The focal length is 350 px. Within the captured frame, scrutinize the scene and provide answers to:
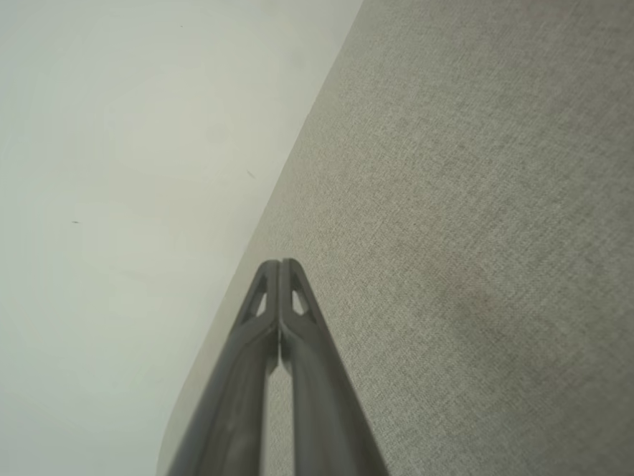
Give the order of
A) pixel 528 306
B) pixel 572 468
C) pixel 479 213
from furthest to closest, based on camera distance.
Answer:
pixel 479 213 → pixel 528 306 → pixel 572 468

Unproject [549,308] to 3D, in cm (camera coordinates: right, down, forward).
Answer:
(8.4, 2.5, 12.9)

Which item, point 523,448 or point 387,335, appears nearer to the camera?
point 523,448

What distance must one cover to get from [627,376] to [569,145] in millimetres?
87

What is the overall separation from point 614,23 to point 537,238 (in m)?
0.089

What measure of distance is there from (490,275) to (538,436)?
62 mm

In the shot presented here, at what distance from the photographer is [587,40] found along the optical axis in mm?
152

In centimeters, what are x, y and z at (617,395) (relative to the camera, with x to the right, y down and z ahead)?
(9.0, 4.7, 10.5)

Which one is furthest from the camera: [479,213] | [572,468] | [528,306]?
[479,213]

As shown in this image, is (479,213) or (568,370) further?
(479,213)

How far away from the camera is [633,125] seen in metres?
0.127

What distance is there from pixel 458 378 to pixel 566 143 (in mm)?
104

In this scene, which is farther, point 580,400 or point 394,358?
point 394,358

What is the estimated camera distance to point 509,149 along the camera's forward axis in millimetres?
166

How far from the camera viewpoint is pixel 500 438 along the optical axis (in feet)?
0.419

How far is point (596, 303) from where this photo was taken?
0.387ft

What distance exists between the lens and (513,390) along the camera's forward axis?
13.0 centimetres

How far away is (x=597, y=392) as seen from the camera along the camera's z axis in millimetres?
109

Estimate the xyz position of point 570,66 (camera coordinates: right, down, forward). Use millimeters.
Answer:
(106, -72, 155)

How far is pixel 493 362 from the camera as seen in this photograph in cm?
13.9

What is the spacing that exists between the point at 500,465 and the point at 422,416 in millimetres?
38

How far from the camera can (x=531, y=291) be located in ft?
0.449
